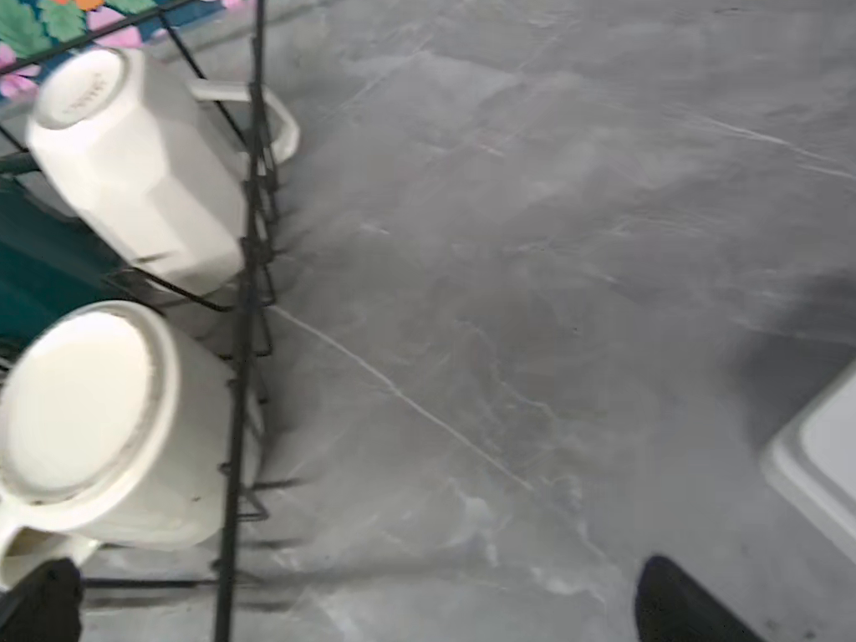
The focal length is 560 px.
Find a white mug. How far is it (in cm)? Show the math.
Location: (143, 161)
Endpoints: (116, 250), (174, 71)
Span in the image = √((174 - 116)² + (250 - 71)²) = 188 px
Actual span ≈ 9.1 cm
Distance = focal length · actual span / span in the image = 560 · 9.1 / 188 = 27.1 cm
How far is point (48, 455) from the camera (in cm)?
20.6
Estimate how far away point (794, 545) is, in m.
0.207
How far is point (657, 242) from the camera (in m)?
0.271
